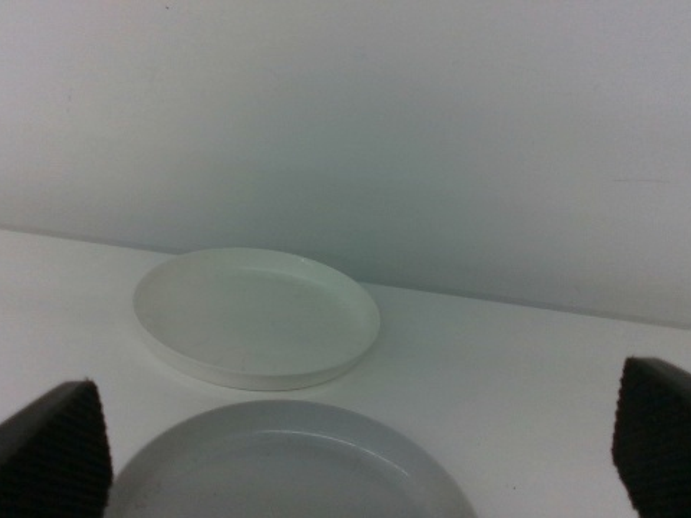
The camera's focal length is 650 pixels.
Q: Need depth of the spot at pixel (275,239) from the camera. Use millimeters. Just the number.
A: 655
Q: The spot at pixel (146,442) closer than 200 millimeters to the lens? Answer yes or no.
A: No.
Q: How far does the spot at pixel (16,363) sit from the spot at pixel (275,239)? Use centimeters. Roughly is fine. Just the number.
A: 30
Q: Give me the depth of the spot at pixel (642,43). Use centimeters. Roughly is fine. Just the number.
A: 59
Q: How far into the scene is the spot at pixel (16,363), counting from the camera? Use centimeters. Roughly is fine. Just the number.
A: 40
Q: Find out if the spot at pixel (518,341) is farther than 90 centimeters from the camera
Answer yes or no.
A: No.
